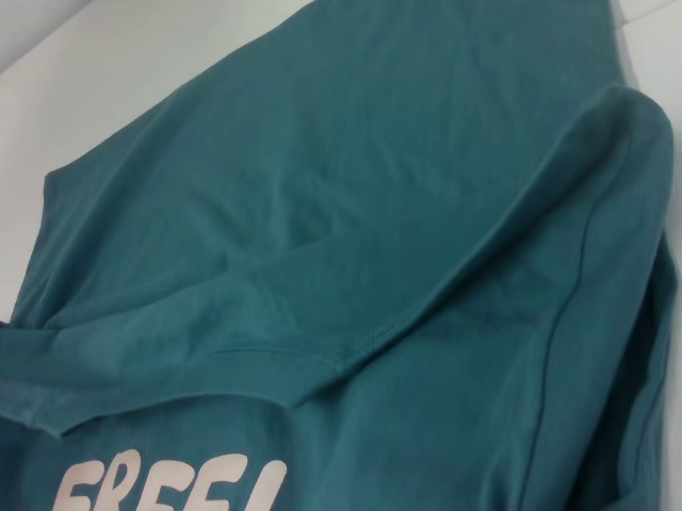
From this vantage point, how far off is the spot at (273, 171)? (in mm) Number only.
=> 425
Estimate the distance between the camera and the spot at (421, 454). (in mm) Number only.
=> 250
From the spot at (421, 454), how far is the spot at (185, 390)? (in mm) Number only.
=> 159
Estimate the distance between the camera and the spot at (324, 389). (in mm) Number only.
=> 295
